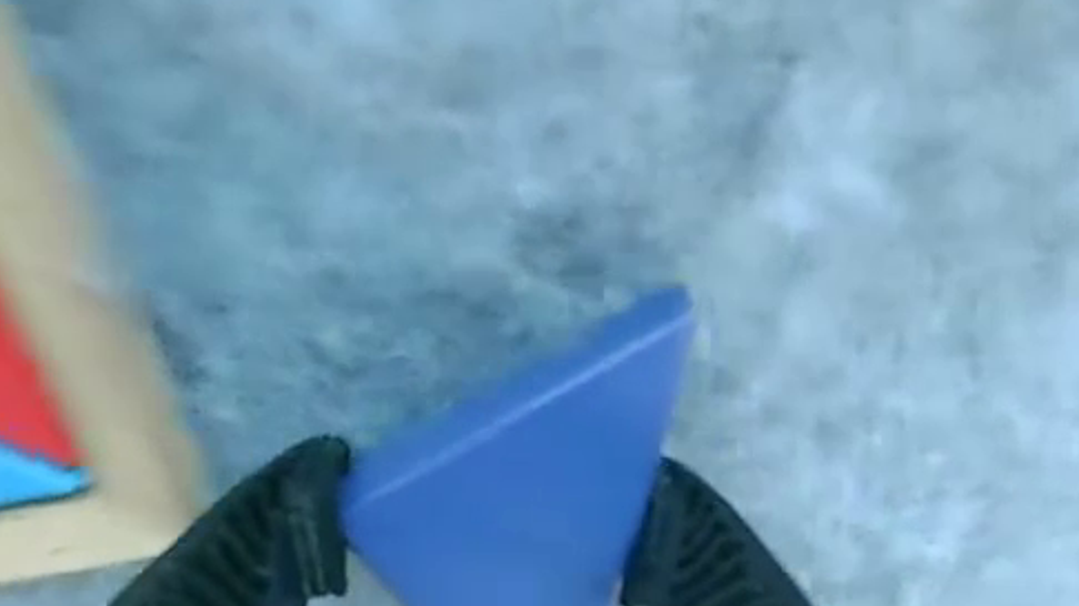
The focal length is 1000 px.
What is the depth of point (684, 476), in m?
0.115
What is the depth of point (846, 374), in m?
0.119
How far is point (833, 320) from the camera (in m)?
0.116
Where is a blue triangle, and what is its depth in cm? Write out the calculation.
Position in the image: (498, 511)
Endpoints: (360, 458), (634, 535)
Apparent span = sqrt((634 - 360)^2 + (535 - 458)^2) = 285 px
True span ≈ 3.3 cm
Depth = focal length * true span / apparent span = 1000 * 3.3 / 285 = 11.6 cm
